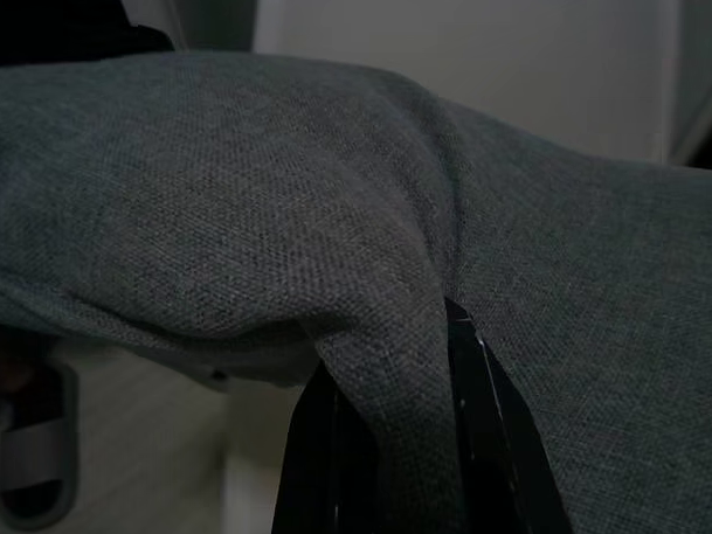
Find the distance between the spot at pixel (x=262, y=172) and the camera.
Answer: 9 cm
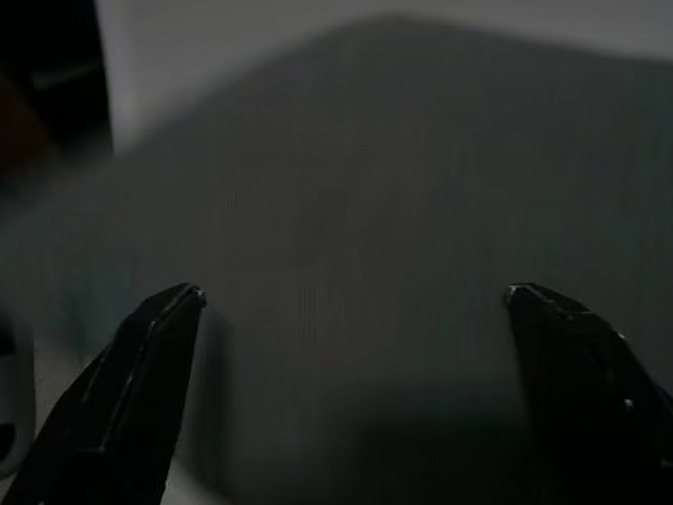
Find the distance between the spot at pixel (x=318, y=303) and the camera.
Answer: 13 cm
